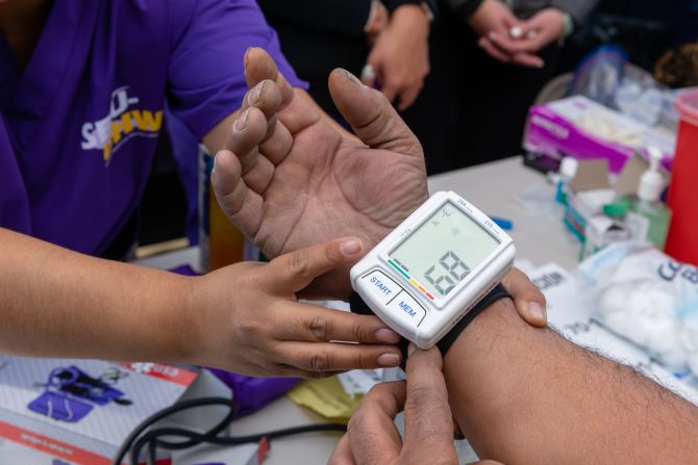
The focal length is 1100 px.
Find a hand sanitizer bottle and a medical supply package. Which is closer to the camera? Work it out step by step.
Hand sanitizer bottle: at (651, 204), depth ≈ 148.0 cm
Medical supply package: at (592, 133), depth ≈ 169.1 cm
Comparison: 148.0 < 169.1
Answer: hand sanitizer bottle
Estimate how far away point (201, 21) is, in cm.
131.6
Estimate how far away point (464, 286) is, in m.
1.045
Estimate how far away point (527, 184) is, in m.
1.725
